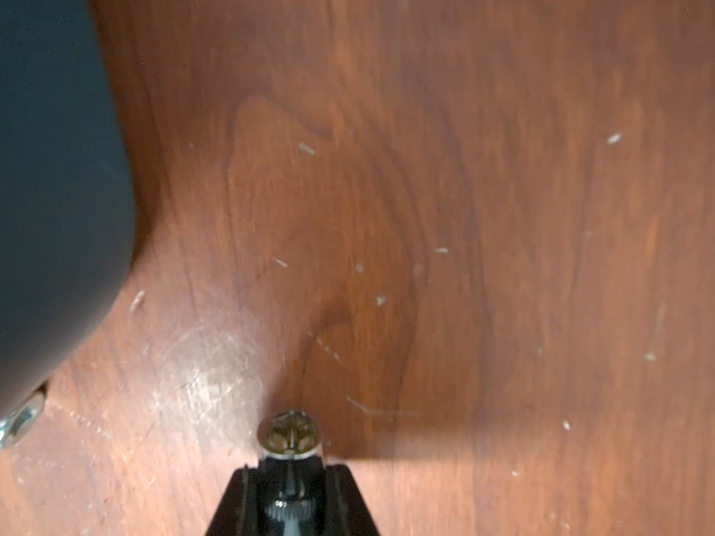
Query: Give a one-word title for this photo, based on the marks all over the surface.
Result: Scratched
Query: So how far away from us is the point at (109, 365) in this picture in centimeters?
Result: Depth: 9.2 cm.
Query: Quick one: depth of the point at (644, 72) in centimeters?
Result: The depth is 8.3 cm.
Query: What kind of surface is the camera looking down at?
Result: It is a reddish-brown wood-grain surface with scratches and small pale marks.
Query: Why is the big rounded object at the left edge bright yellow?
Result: It's actually dark blue-grey.
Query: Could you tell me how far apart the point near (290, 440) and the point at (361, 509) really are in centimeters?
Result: Best guess: 2.1 cm.
